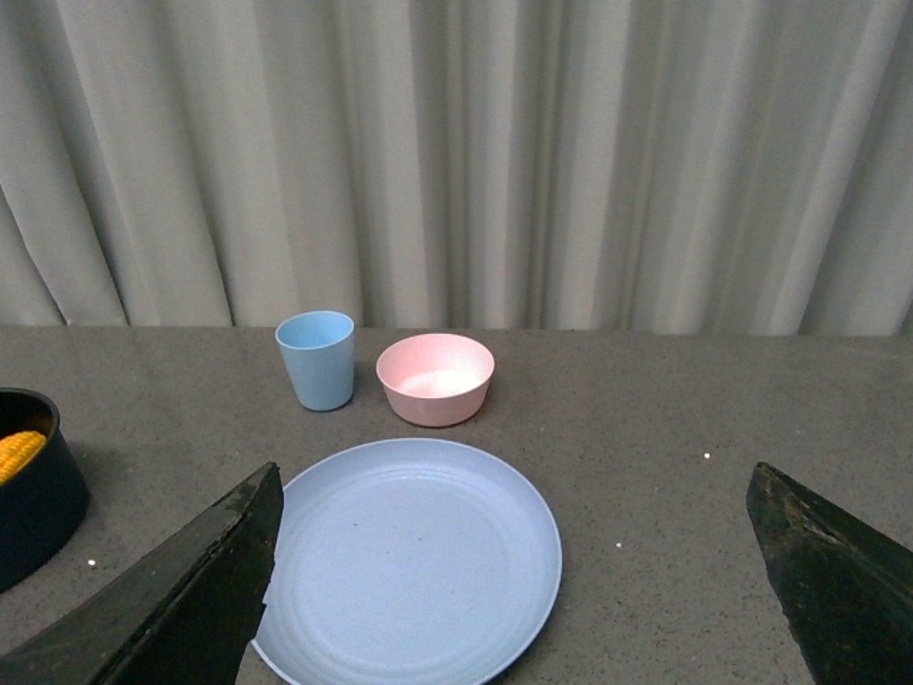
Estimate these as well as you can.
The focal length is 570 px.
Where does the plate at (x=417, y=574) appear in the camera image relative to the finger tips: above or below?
Below.

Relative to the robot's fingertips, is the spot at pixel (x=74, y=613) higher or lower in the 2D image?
Lower.

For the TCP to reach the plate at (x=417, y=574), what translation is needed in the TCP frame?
3.7 cm to the left; 27.1 cm down; 19.3 cm forward.

